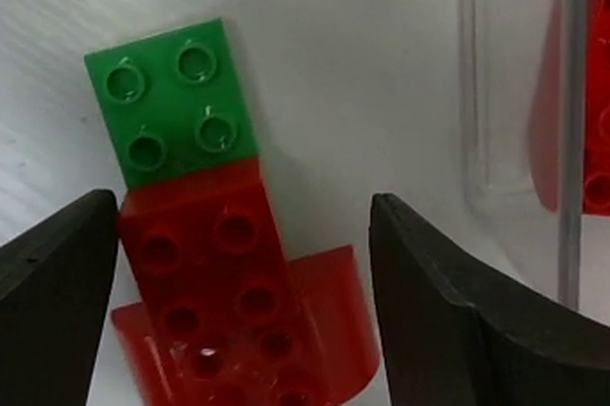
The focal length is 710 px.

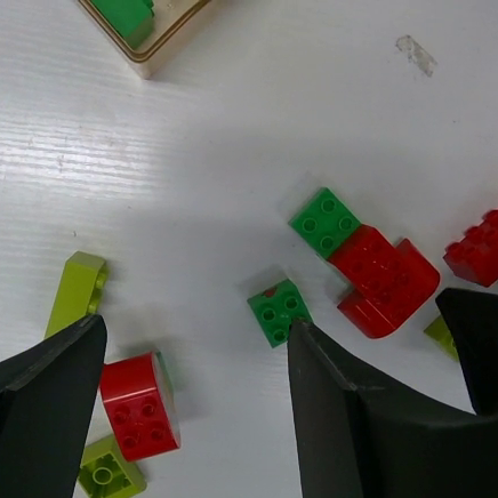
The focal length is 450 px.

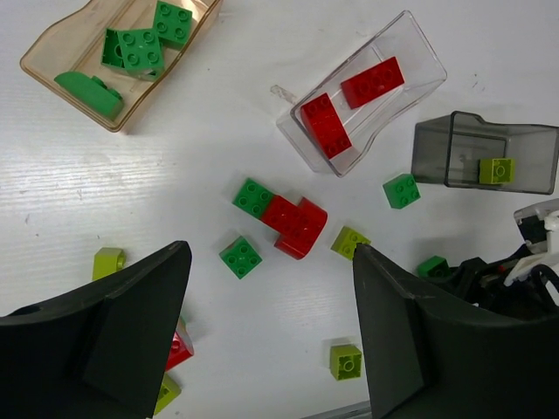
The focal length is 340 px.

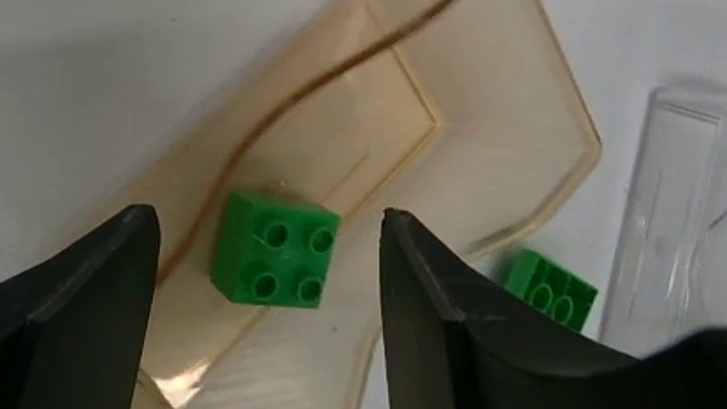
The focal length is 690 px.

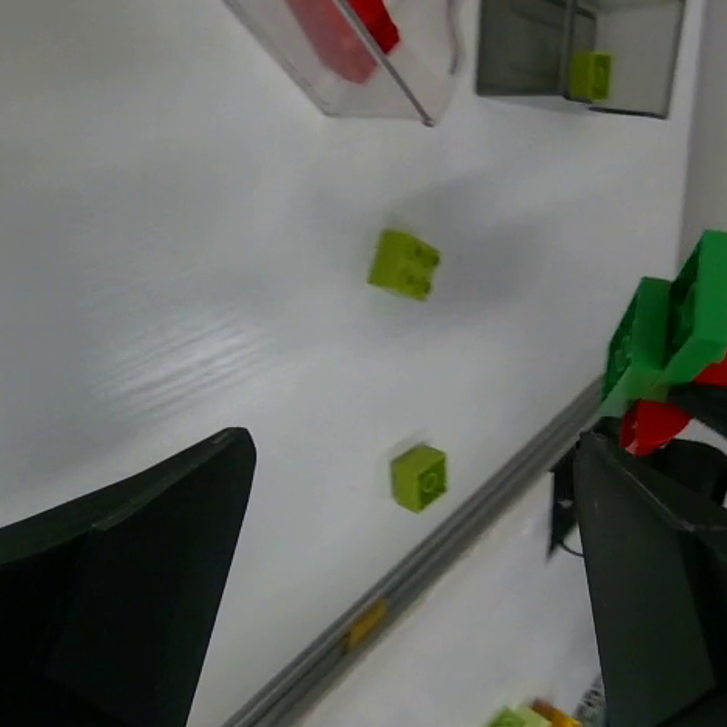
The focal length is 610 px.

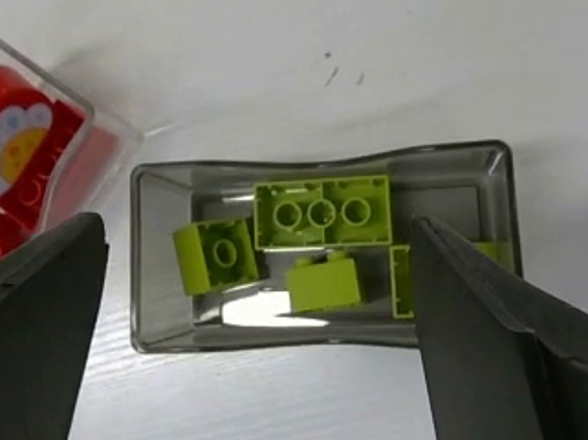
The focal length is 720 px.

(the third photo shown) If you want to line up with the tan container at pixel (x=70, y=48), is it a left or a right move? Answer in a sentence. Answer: I'd say left.
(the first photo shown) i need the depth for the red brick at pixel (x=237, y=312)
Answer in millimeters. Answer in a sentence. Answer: I'd say 148 mm.
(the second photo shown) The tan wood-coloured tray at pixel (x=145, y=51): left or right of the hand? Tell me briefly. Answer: Left, I think.
